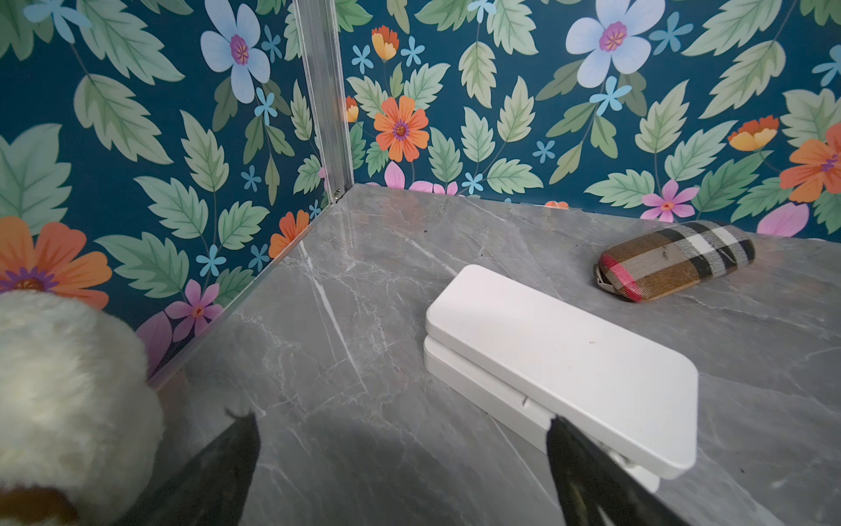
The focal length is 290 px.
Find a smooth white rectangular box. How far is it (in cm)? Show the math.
Position in the image: (560, 364)
Edge pixels: (535, 446), (592, 314)
Apparent span = sqrt((592 - 535)^2 + (446 - 314)^2) = 144 px
Real span ≈ 8.4 cm
Depth = focal length * real span / apparent span = 290 * 8.4 / 144 = 16.9 cm
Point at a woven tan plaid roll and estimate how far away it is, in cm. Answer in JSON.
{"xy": [673, 266], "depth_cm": 26.1}
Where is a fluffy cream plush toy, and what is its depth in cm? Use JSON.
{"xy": [68, 387], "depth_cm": 11.4}
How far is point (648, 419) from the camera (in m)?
0.143
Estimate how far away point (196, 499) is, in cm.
6.7
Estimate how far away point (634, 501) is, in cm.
6.2
